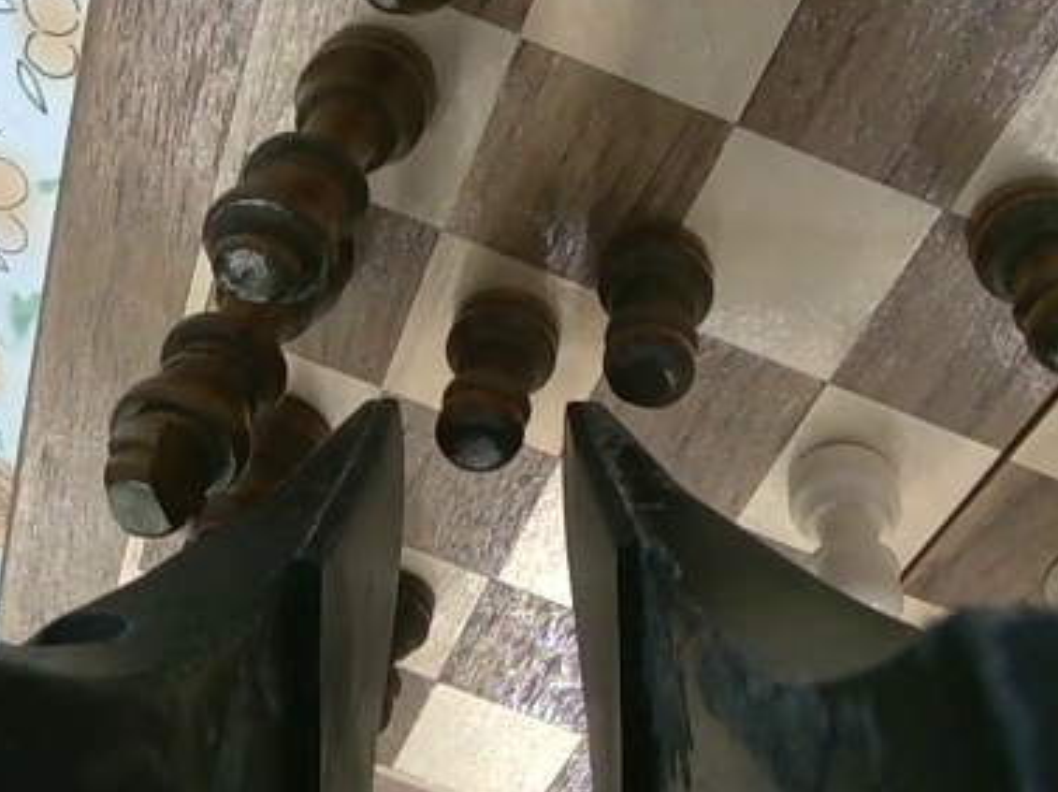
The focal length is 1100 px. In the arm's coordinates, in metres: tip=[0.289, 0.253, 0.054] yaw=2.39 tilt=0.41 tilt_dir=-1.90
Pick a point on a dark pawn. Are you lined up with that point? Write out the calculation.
Dark pawn: pixel (1034, 234)
Spot straight below the gripper: (475, 433)
Gap right in the picture ≈ 0.066 m
Gap up in the picture ≈ 0.032 m
Picture right, in the arm's axes = (cos(yaw), sin(yaw)) = (cos(2.39), sin(2.39)) = (-0.731, 0.683)
Picture up, in the arm's axes = (-sin(yaw), cos(yaw)) = (-0.683, -0.731)
Move = gap right · picture right + gap up · picture up = 0.066 · (-0.731, 0.683) + 0.032 · (-0.683, -0.731) = (-0.070, 0.022) m
Target = tip + move = (0.289, 0.253) + (-0.070, 0.022) = (0.219, 0.275) m
Distance to move = √((-0.070)² + 0.022²) = 0.073 m
Lined up (within 0.02 m)? 0.073 ≥ 0.02, so no
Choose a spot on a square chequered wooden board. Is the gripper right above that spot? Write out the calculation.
Square chequered wooden board: pixel (804, 4)
Spot straight below the gripper: (475, 433)
Gap right in the picture ≈ 0.037 m
Gap up in the picture ≈ 0.055 m
Picture right, in the arm's axes = (cos(yaw), sin(yaw)) = (cos(2.39), sin(2.39)) = (-0.731, 0.683)
Picture up, in the arm's axes = (-sin(yaw), cos(yaw)) = (-0.683, -0.731)
Move = gap right · picture right + gap up · picture up = 0.037 · (-0.731, 0.683) + 0.055 · (-0.683, -0.731) = (-0.065, -0.015) m
Target = tip + move = (0.289, 0.253) + (-0.065, -0.015) = (0.224, 0.238) m
Distance to move = √((-0.065)² + (-0.015)²) = 0.067 m
Lined up (within 0.02 m)? 0.067 ≥ 0.02, so no
